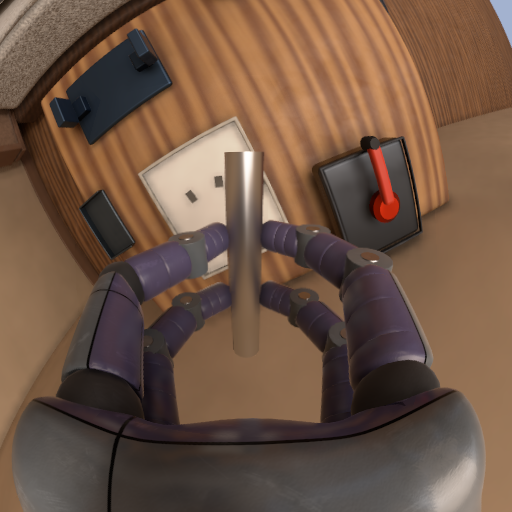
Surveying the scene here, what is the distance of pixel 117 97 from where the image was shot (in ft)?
0.862

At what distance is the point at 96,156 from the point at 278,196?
33.3cm

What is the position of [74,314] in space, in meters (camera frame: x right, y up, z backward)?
(-1.027, -0.331, -0.989)

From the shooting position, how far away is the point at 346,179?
0.311 meters

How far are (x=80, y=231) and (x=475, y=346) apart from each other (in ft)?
5.607

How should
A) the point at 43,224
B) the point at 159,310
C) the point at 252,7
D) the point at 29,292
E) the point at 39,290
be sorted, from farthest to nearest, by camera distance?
1. the point at 43,224
2. the point at 39,290
3. the point at 29,292
4. the point at 159,310
5. the point at 252,7

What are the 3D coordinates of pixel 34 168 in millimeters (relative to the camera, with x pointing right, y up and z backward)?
(-1442, 570, -920)

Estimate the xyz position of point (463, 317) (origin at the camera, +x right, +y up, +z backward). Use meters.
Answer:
(0.256, -0.076, -0.195)

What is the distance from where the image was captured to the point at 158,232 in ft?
1.255

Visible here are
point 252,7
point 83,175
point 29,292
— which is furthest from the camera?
point 29,292

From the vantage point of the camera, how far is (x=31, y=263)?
2.642 feet

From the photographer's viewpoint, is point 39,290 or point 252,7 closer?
point 252,7

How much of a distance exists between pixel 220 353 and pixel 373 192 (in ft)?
1.186

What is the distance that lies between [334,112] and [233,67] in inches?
6.95

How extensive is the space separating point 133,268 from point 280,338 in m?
0.287

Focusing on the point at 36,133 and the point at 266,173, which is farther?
the point at 36,133

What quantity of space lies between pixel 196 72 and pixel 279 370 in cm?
45.7

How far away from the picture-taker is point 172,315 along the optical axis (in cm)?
12.3

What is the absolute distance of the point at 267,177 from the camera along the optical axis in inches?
13.92

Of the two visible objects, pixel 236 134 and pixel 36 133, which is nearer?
pixel 236 134

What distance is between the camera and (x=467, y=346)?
0.166m

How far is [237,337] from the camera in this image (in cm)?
16.6

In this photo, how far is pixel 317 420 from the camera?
0.198m
